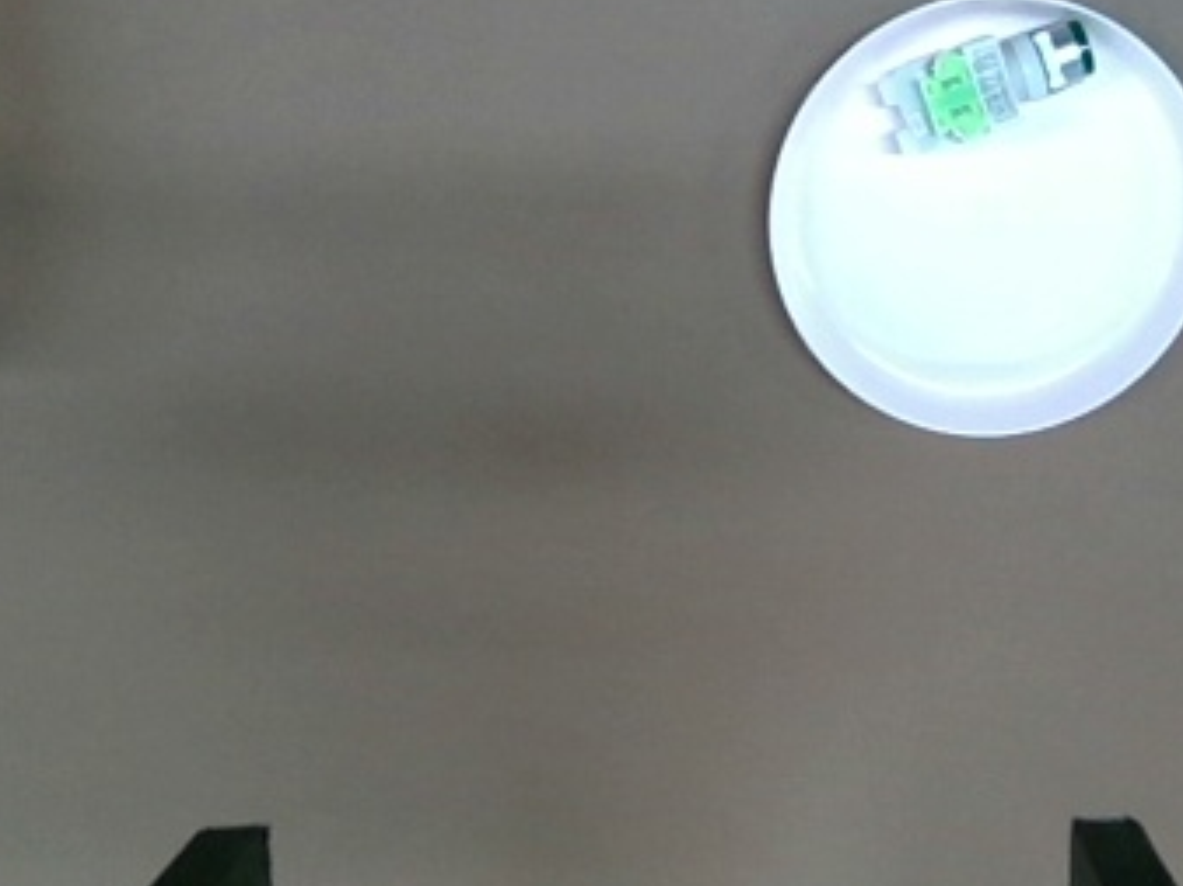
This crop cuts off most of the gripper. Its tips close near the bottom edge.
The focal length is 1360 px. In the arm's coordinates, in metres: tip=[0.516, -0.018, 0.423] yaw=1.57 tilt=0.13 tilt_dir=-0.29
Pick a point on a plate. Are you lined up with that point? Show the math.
Plate: pixel (988, 281)
Where the gripper would land: (760, 257)
Error right in the picture ≈ 0.097 m
Error up in the picture ≈ -0.011 m
Picture right, in the arm's axes = (cos(yaw), sin(yaw)) = (cos(1.57), sin(1.57)) = (0.001, 1.000)
Picture up, in the arm's axes = (-sin(yaw), cos(yaw)) = (-1.000, 0.001)
Move = error right × picture right + error up × picture up = 0.097 × (0.001, 1.000) + (-0.011) × (-1.000, 0.001) = (0.011, 0.097) m
Target = tip + move = (0.516, -0.018) + (0.011, 0.097) = (0.527, 0.079) m
Distance to move = √(0.011² + 0.097²) = 0.098 m
Lined up (within 0.02 m)? 0.098 ≥ 0.02, so no
